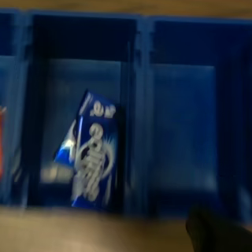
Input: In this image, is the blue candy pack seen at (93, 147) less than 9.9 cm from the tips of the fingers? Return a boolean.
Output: False
